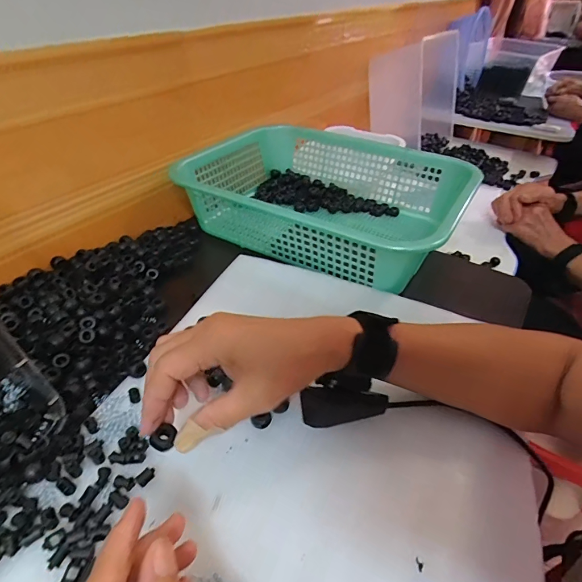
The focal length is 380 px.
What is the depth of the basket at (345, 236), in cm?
57.5
